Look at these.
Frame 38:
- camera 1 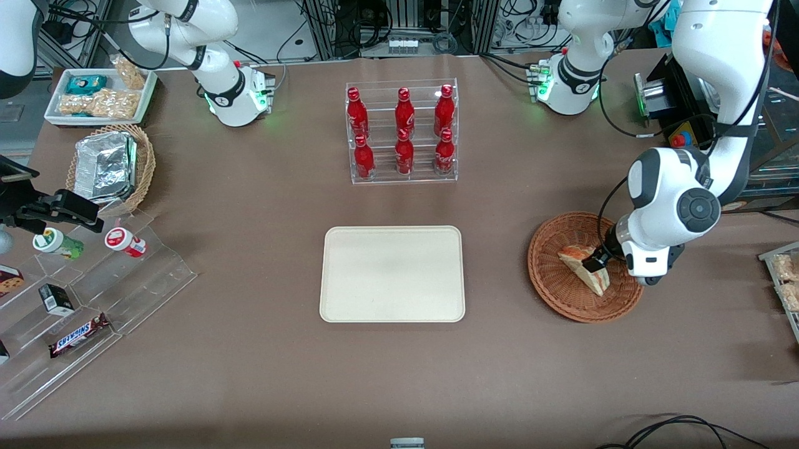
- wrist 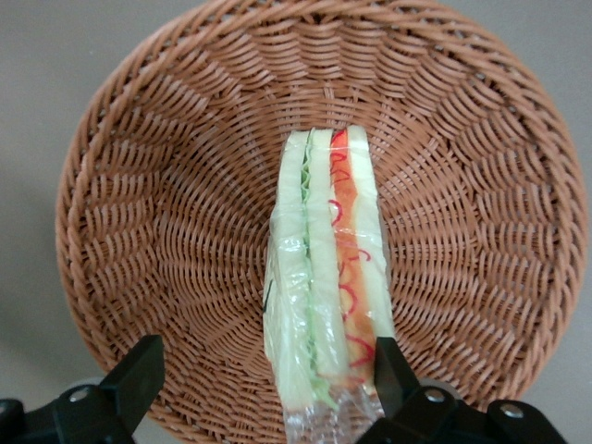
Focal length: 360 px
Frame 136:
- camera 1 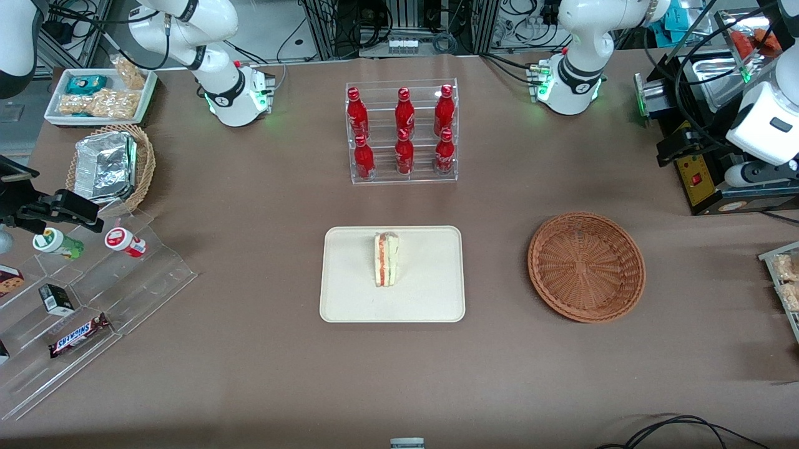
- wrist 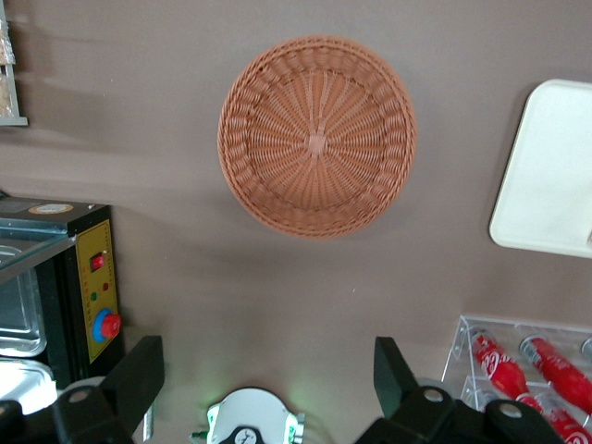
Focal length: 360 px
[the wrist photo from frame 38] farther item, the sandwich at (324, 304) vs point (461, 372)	point (461, 372)
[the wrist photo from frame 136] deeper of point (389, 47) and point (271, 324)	point (271, 324)
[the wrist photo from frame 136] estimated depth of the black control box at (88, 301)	57.9 cm
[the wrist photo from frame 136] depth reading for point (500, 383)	55.0 cm
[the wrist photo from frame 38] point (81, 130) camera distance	18.4 cm
